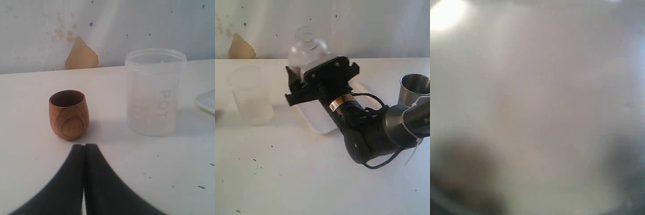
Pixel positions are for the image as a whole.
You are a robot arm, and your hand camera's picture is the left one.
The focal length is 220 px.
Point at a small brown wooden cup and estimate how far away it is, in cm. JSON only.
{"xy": [69, 114], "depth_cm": 37.3}
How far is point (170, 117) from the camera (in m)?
0.39
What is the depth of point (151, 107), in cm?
37.5
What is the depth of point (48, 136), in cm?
42.2
